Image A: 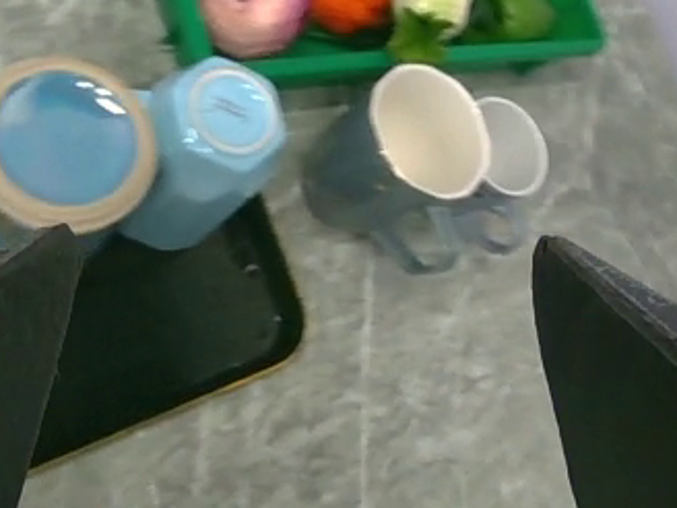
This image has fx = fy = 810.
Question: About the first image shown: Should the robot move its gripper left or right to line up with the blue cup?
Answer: Left

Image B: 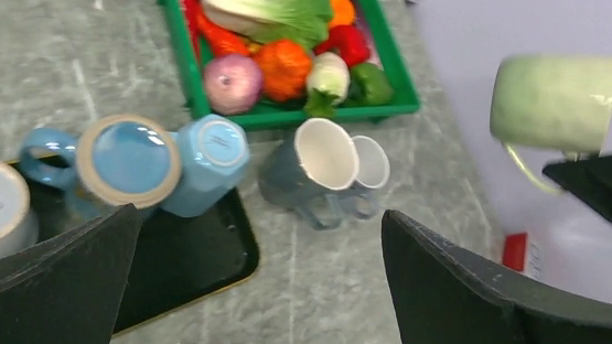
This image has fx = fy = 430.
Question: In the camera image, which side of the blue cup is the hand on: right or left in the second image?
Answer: Right

